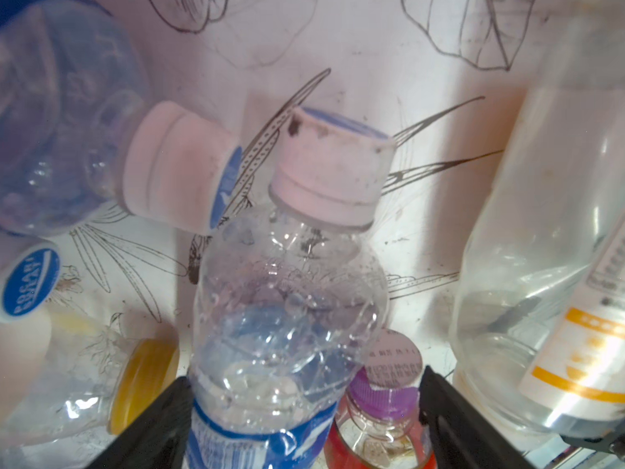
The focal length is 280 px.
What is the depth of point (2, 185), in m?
0.064
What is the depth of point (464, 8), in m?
0.090
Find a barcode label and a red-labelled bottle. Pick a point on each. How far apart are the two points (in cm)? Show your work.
Barcode label: pixel (232, 457), depth ≈ 9.7 cm
Red-labelled bottle: pixel (377, 452), depth ≈ 12.4 cm
Gap across the image ≈ 5.9 cm
Depth gap = 12.4 − 9.7 = 2.7 cm
Straight-line distance = √(gap across the image² + depth gap²) = √(5.9² + 2.7²) = 6.5 cm
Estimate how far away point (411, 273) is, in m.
0.136
